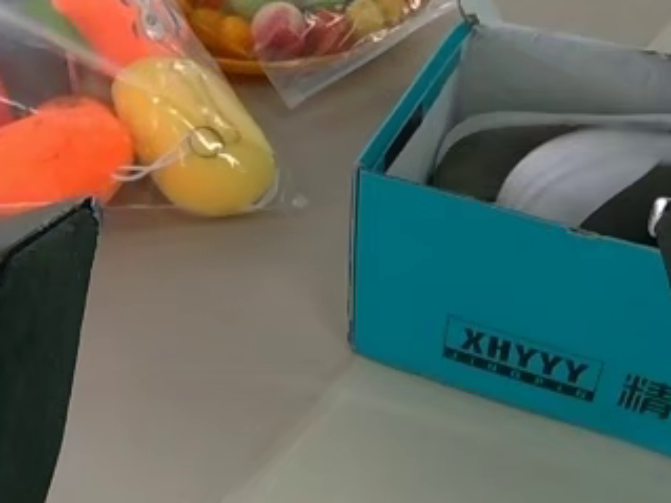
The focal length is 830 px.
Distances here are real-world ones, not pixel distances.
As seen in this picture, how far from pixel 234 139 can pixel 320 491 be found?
17.6cm

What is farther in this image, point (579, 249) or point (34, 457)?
point (579, 249)

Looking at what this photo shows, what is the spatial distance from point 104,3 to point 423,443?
0.879 feet

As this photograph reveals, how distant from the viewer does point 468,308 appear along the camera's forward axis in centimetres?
28.4

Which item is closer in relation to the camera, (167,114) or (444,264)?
(444,264)

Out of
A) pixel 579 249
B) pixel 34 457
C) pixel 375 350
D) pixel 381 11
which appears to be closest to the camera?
pixel 34 457

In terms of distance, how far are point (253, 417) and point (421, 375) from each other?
6.5cm

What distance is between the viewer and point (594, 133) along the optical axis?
30.0cm

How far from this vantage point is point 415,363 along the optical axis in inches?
12.24

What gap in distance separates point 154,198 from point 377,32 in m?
0.178

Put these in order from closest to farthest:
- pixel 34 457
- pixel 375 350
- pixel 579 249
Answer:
pixel 34 457 < pixel 579 249 < pixel 375 350

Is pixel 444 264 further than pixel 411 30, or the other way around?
pixel 411 30

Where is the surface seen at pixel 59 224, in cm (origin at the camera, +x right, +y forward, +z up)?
(-3.0, 8.9, 0.3)

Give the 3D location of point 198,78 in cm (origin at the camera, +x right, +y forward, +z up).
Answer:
(-6.8, 40.5, 8.6)

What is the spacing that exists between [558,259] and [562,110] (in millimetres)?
120

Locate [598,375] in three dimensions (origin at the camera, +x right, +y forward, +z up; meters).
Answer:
(0.086, 0.278, -0.041)

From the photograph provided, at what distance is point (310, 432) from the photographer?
294mm

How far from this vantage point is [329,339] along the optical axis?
332 millimetres

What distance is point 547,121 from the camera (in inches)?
13.10

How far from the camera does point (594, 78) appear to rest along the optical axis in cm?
34.1

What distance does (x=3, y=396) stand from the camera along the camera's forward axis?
0.235ft

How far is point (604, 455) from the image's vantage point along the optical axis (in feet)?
0.939

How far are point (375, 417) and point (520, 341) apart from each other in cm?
5.9
